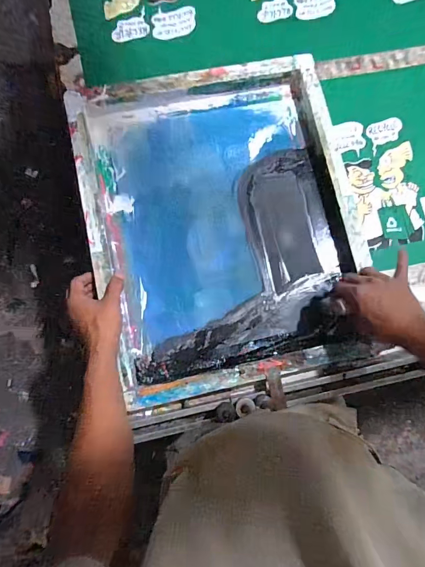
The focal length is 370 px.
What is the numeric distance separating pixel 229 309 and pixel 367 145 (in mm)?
415

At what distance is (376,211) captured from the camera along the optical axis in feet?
2.228

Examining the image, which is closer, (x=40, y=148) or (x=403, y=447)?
(x=403, y=447)

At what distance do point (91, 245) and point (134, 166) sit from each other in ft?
0.571

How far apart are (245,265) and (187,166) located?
0.696 ft

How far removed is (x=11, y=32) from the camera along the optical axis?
1601mm

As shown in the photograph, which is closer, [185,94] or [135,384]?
[135,384]

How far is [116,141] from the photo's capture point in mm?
687

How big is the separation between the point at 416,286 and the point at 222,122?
471 millimetres

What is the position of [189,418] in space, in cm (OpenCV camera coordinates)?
(-3.8, 22.9, 61.5)

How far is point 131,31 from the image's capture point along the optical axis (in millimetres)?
727

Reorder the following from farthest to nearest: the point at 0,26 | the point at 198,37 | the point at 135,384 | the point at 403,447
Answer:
the point at 0,26 → the point at 403,447 → the point at 198,37 → the point at 135,384

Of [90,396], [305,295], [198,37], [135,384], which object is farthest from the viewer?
[198,37]

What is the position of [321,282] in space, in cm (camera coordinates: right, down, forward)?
(19.5, 0.0, 64.8)

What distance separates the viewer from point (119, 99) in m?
0.668

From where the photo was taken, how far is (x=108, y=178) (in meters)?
0.672

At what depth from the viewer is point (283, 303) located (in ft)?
2.111

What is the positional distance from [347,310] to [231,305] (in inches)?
7.73

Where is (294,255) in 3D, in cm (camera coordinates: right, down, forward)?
(15.0, -5.0, 66.2)

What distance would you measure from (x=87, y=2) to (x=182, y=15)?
0.597ft

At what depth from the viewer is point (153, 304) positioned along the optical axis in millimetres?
637

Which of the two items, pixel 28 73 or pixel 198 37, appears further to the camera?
pixel 28 73

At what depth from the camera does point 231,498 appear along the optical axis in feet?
1.092
